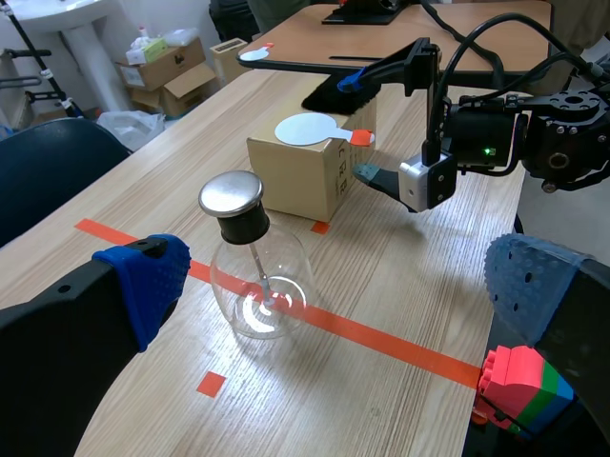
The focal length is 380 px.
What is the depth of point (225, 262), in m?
0.308
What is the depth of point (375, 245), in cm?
42.4
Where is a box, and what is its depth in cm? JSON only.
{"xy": [308, 180], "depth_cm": 42.6}
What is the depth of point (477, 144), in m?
0.329
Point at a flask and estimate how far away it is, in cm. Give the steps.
Position in the image: (261, 278)
Edge pixels: (210, 268), (296, 239)
Apparent size = sqrt((296 - 210)^2 + (268 - 239)^2) = 91 px
Actual size: about 7.7 cm
Depth = focal length * actual size / apparent size = 380 * 7.7 / 91 = 32.2 cm
